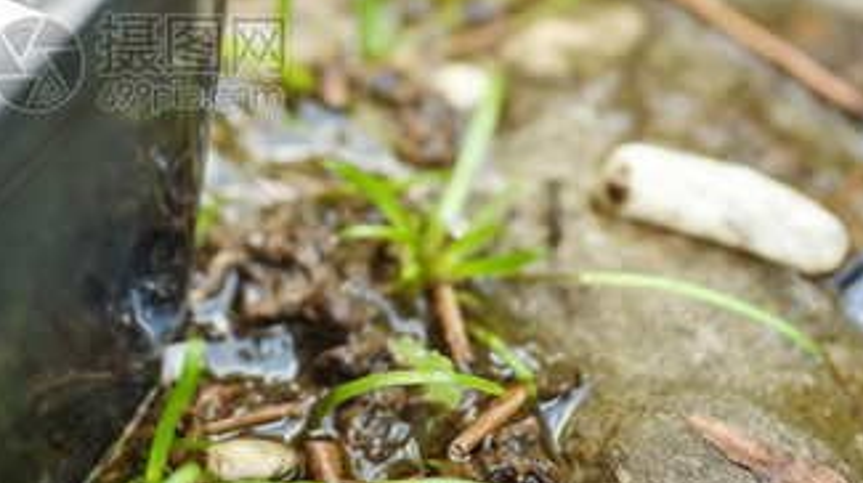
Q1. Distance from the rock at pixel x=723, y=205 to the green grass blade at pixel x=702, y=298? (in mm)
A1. Looks like 13 mm.

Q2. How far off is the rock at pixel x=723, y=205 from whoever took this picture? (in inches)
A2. 8.8 in from the camera.

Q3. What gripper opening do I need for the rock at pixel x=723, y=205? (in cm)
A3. 0.8 cm wide.

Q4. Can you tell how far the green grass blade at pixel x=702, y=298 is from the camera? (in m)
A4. 0.214 m or so.

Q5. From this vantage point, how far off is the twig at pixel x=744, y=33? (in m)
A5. Approximately 0.260 m.

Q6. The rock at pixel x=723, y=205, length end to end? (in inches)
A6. 1.0 in or so.

